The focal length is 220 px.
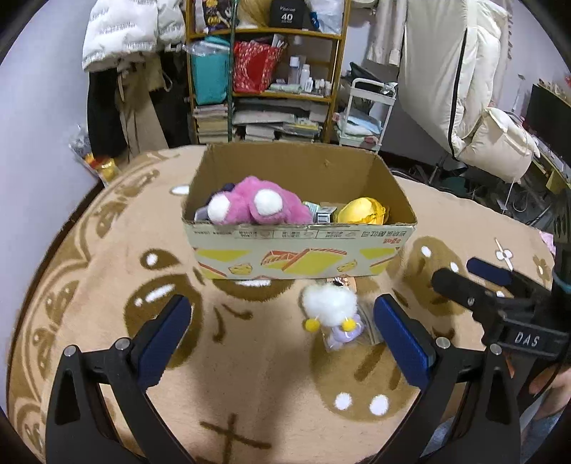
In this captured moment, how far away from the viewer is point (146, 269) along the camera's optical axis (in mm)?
255

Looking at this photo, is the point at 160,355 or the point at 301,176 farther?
the point at 301,176

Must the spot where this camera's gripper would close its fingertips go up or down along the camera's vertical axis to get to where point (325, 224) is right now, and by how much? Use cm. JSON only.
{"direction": "up", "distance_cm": 4.2}

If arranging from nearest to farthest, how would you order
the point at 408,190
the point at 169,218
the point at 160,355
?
1. the point at 160,355
2. the point at 169,218
3. the point at 408,190

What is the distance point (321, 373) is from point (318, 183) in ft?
0.87

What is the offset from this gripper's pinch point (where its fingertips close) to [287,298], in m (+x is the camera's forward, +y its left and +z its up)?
(0.130, -0.007, -0.045)

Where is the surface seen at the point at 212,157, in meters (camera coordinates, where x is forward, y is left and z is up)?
(0.279, 0.096, 0.104)

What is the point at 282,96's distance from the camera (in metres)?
0.86

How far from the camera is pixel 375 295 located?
0.27 metres

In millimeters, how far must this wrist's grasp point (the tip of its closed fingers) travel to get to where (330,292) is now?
106

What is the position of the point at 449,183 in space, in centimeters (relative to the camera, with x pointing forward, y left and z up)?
(111.4, -109.3, 32.1)

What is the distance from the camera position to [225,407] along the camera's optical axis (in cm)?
17.0

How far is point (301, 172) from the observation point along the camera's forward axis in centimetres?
31.6

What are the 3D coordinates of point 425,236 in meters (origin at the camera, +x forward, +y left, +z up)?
(0.348, -0.266, -0.007)

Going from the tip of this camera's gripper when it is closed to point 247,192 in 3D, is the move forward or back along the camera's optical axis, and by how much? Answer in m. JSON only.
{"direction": "forward", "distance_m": 0.050}

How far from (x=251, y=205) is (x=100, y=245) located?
11.55 inches

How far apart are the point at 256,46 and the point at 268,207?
93.7cm

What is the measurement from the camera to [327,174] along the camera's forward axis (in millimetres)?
319

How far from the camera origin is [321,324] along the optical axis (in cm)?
22.4

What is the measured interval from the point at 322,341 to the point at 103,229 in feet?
1.33

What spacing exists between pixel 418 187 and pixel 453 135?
1.163ft

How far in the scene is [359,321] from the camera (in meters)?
0.24

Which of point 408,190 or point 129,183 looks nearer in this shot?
point 129,183

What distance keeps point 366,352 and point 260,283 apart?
0.521 feet

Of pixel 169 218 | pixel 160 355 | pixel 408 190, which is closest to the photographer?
pixel 160 355

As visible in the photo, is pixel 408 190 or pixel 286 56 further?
pixel 286 56

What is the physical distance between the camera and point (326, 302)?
0.21 m
